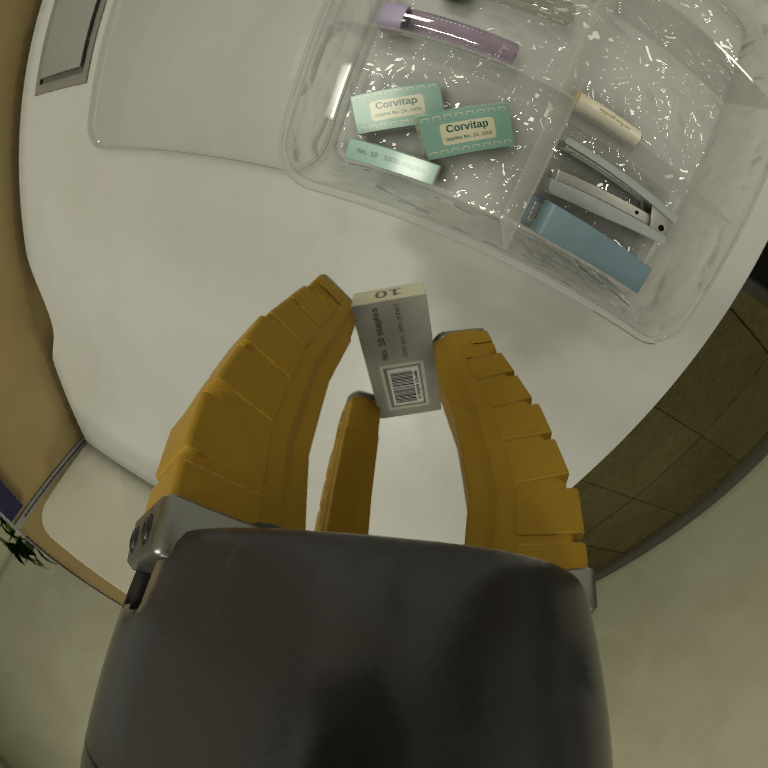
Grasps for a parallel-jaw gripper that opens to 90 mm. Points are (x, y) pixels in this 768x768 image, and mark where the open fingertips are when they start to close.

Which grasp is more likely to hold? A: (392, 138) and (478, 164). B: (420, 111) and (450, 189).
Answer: B

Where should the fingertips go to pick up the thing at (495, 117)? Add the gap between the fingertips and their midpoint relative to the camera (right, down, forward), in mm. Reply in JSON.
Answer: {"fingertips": [[419, 105], [449, 196]], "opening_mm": 63, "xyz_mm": [31, -142, 174]}

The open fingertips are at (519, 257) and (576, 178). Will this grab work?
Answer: No

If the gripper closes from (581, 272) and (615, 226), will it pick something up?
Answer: Yes

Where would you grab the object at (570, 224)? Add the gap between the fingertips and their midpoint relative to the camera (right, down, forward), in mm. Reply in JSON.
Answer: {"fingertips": [[571, 267], [601, 214]], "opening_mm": 43, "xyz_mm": [133, -93, 184]}

